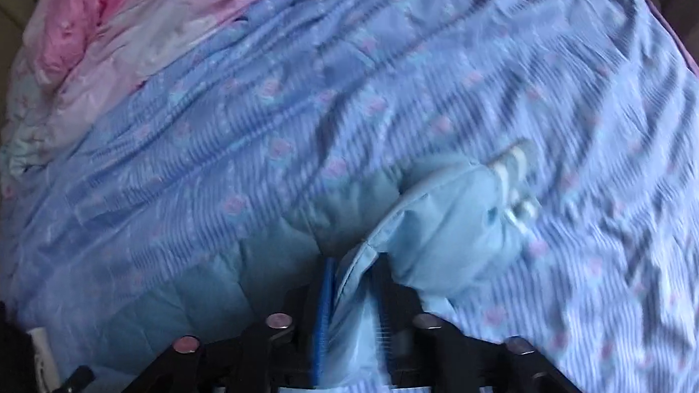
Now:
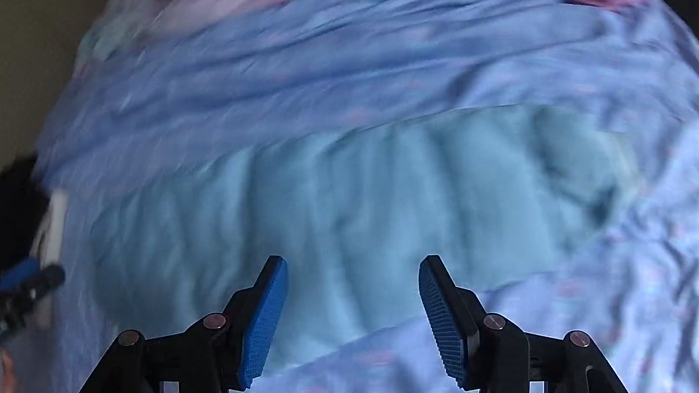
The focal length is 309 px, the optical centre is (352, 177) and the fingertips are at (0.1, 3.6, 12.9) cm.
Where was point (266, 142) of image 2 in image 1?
[169, 252]
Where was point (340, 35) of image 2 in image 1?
[198, 111]
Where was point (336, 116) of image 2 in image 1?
[216, 208]
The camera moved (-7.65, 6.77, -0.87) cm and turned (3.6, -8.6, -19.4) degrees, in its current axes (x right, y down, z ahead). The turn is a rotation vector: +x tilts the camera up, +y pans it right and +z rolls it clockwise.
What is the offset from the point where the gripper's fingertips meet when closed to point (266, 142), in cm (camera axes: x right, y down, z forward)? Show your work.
Match in image 1: (169, 252)
Lens distortion: noticeable, but triangulation still works here
Without the rotation = (169, 252) rotated by (-3.6, 8.6, 19.4) degrees = (209, 212)
Parallax in y = 212 - 142 = 70 px
Pixels from centre = 212 - 177 = 35 px
Depth = (focal length × move down - pixels from centre × move ahead) / parallax = (309 × 6.77 - 35 × (-0.87)) / 70 = (2091.93 - (-30.45)) / 70 = 2122.38 / 70 = 30.3 cm
Right of the camera ≈ -8.7 cm
Down from the camera ≈ -3.5 cm
From the fingertips = (right, down, depth) - fingertips = (-8.7, -3.5, 30.3) - (0.1, 3.6, 12.9) = (-8.8, -7.1, 17.4) cm
Would closing now pinch that exact spot? no
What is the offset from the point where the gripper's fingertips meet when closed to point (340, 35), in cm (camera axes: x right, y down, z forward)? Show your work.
Match in image 1: (198, 111)
Lens distortion: too large to triangulate
Depth ≈ 31.0 cm
Right of the camera ≈ -1.3 cm
Down from the camera ≈ -15.4 cm
From the fingertips = (right, down, depth) - fingertips = (-1.3, -15.4, 31.0) - (0.1, 3.6, 12.9) = (-1.4, -19.0, 18.1) cm
Would closing now pinch that exact spot? no
